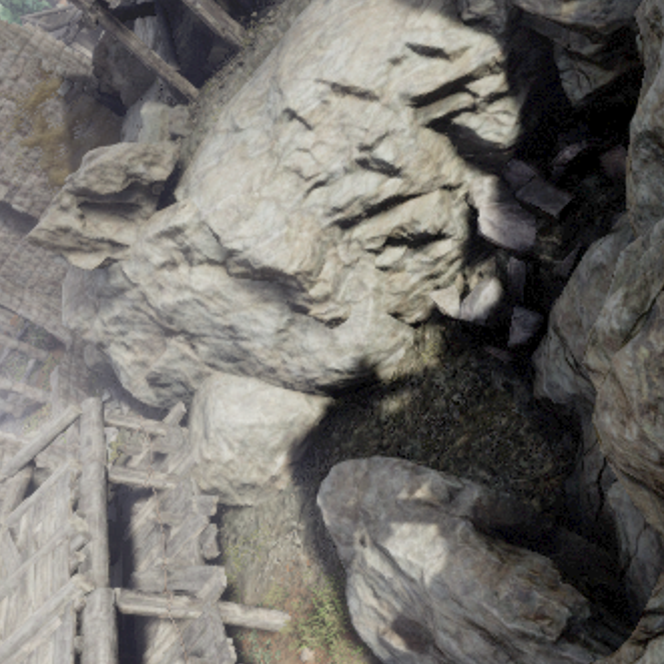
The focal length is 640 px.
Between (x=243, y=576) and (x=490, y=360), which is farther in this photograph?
(x=243, y=576)

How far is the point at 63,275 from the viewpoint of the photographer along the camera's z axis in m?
33.0

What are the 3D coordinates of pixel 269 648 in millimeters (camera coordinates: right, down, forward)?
(-1333, 7180, 14935)

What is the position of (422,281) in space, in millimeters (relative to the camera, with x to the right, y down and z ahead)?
(2071, -1136, 14210)

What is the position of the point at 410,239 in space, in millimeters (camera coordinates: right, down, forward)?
(1758, -2027, 13865)

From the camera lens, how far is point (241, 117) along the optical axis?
14.6 meters

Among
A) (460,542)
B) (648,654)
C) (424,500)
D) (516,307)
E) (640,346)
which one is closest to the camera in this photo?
(648,654)

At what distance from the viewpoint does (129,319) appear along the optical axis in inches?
722

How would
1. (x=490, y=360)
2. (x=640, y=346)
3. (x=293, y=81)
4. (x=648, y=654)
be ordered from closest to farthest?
(x=648, y=654) → (x=640, y=346) → (x=490, y=360) → (x=293, y=81)

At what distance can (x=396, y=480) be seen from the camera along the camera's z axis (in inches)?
399

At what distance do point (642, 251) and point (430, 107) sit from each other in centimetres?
854

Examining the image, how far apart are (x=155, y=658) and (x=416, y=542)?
25.6ft

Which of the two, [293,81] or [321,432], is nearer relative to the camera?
[293,81]

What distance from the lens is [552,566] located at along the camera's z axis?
7.86 m

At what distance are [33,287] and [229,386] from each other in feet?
65.8

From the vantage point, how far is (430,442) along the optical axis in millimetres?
13473

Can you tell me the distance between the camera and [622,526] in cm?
763

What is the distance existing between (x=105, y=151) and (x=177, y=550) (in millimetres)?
9586

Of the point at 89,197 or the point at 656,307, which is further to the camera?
the point at 89,197

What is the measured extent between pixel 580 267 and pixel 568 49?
421 centimetres

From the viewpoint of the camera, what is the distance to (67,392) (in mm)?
28001

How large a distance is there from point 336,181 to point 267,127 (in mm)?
2089

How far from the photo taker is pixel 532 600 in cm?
744
